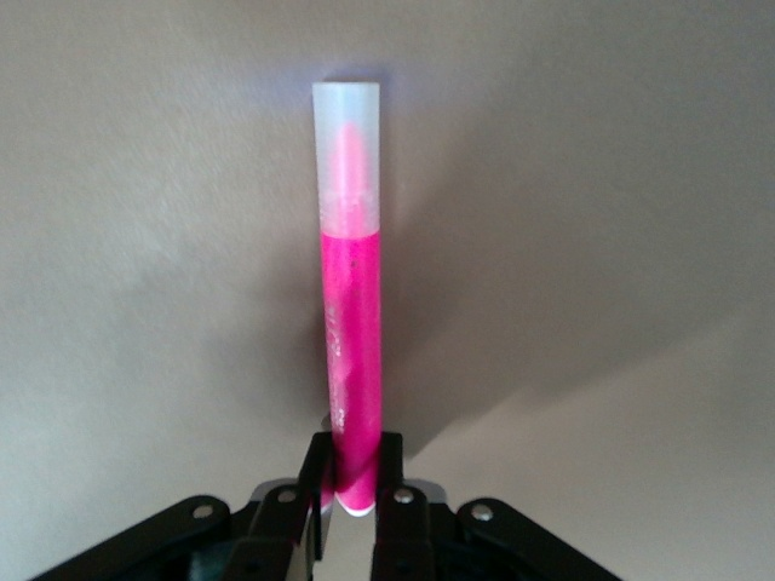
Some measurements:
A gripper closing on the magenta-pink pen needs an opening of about 0.6 in.
